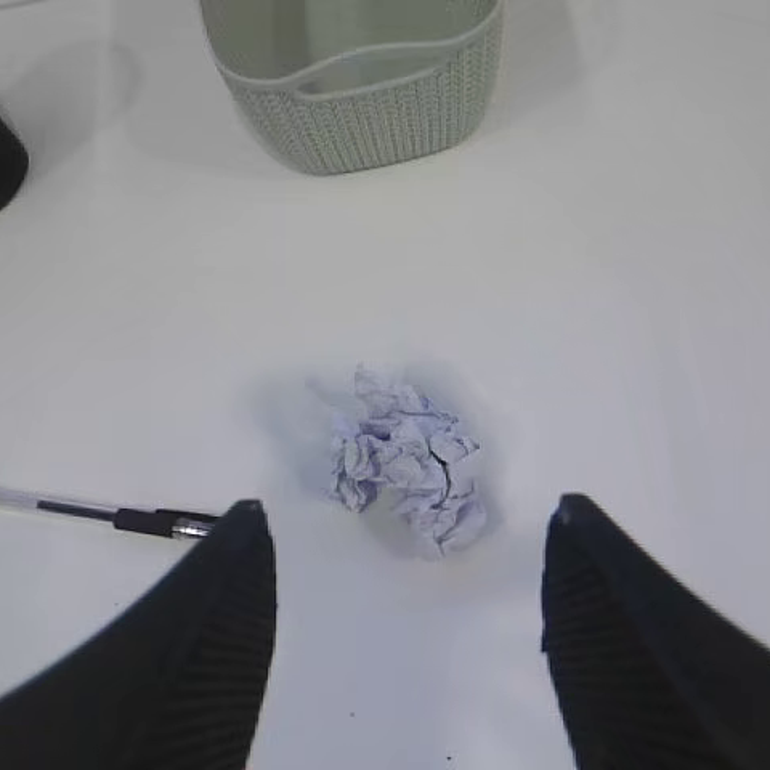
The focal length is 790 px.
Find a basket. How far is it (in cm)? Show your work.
Pixel: (361, 113)
Edges: (226, 88), (493, 88)
Size in the image = 493 - 226 = 267 px
True size ≈ 13.9 cm
Distance from the camera = focal length · true size / size in the image = 790 · 13.9 / 267 = 41.1 cm
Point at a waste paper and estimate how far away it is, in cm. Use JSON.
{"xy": [405, 457], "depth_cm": 33.5}
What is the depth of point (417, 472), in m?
0.335
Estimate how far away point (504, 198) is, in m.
0.438
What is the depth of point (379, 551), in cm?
36.3
